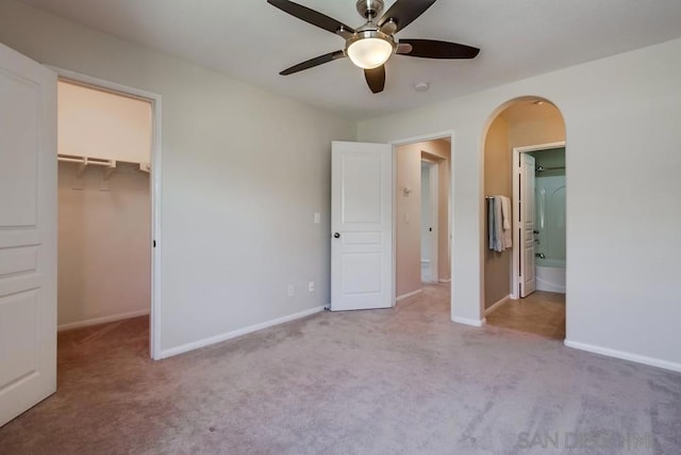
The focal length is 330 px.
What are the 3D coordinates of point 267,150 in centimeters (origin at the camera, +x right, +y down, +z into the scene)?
(-75, -78, 342)

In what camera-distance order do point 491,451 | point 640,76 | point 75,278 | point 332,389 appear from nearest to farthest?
1. point 491,451
2. point 332,389
3. point 640,76
4. point 75,278

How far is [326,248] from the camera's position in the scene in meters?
4.10

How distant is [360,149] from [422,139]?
740 millimetres

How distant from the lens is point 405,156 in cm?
472

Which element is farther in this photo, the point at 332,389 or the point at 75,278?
the point at 75,278

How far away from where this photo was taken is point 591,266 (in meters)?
2.80

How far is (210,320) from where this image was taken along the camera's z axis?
9.77 feet

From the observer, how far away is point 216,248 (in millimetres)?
3010

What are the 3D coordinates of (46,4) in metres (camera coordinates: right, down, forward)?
(-1.80, -1.36, 2.04)

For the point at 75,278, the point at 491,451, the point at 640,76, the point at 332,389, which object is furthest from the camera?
the point at 75,278

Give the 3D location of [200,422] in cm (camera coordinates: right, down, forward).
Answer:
(-76, 106, 182)

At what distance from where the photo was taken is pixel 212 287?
2986mm

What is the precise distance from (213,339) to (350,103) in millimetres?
2798

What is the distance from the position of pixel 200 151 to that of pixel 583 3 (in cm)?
289

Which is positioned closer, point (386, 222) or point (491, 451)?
point (491, 451)

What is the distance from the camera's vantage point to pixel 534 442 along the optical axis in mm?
1639

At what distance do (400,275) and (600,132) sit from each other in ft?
8.90

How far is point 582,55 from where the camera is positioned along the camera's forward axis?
266cm

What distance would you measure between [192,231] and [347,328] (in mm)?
1736

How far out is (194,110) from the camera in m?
2.85

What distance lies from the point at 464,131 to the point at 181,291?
3.11 meters

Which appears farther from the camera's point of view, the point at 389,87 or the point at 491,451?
the point at 389,87
